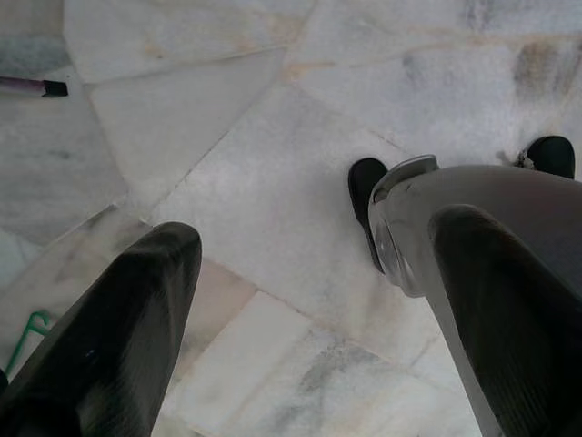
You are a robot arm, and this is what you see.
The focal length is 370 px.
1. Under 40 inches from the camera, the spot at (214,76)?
Yes
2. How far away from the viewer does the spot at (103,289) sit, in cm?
I'd estimate 6.5 centimeters.
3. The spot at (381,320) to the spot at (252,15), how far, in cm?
Looks like 53.2 centimeters.
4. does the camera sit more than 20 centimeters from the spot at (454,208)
No
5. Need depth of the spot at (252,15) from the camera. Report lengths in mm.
It's about 563 millimeters away.
